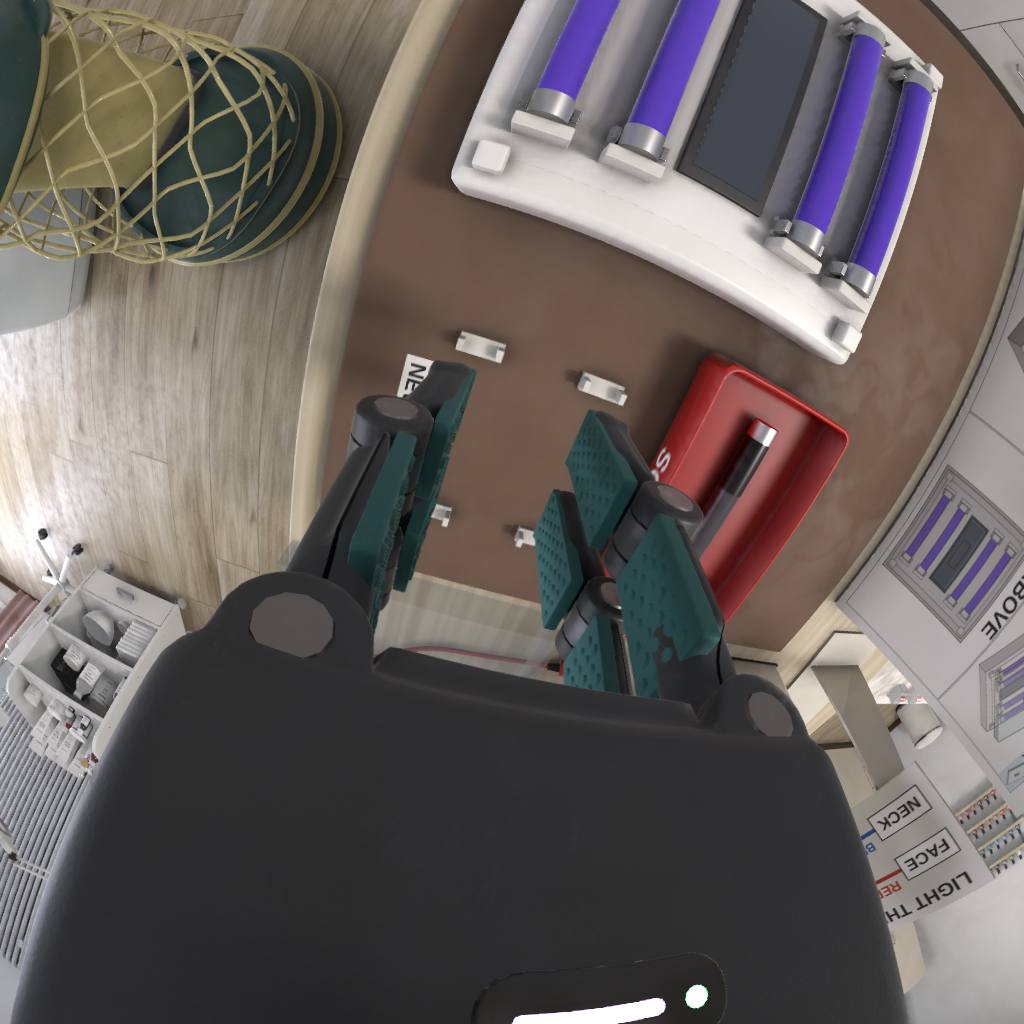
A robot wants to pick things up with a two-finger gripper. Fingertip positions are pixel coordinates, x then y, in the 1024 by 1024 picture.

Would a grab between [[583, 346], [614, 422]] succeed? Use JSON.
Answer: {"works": true}

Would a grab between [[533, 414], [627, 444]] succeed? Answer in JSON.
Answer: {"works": false, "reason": "misses"}

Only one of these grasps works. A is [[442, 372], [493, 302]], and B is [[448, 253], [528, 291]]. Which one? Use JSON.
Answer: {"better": "A", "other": "misses"}

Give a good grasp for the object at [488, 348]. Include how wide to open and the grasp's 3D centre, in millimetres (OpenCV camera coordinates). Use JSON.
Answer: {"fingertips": [[430, 319], [529, 372]], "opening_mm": 56, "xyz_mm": [-15, -82, 211]}

